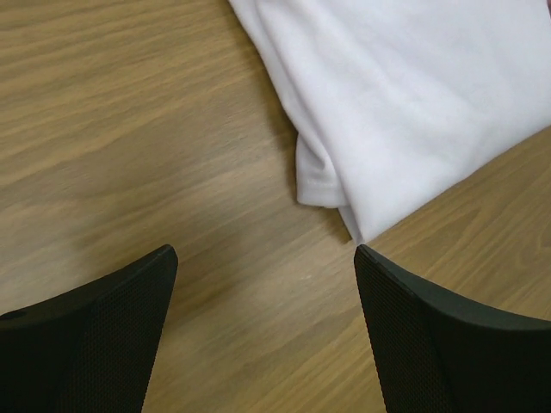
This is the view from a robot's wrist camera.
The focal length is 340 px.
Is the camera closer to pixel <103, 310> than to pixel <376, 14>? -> Yep
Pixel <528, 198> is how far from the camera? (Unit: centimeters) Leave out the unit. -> 30.8
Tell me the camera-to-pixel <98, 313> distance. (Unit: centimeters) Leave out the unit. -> 8.7
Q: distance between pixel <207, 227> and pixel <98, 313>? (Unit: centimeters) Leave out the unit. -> 11.1
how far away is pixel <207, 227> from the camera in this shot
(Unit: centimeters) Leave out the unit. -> 19.6
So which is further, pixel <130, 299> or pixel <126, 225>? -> pixel <126, 225>
